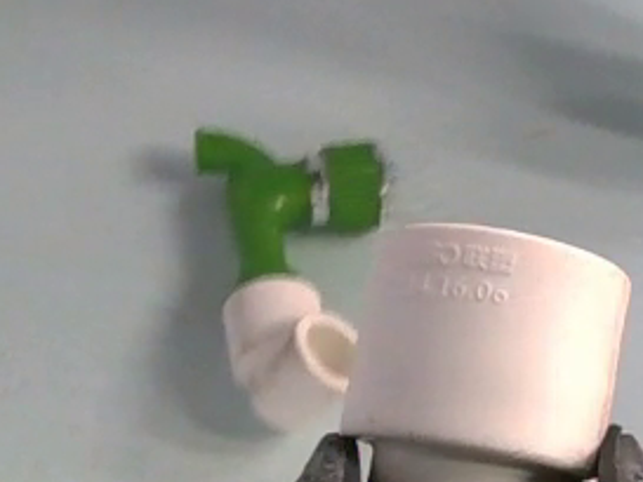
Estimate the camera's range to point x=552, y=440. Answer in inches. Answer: approx. 5 inches
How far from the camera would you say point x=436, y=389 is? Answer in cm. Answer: approx. 12 centimetres
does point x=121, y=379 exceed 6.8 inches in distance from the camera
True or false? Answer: true
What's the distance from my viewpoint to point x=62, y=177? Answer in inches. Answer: approx. 19 inches
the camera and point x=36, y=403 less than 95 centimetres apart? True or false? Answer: true
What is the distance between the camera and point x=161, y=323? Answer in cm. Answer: approx. 42 centimetres
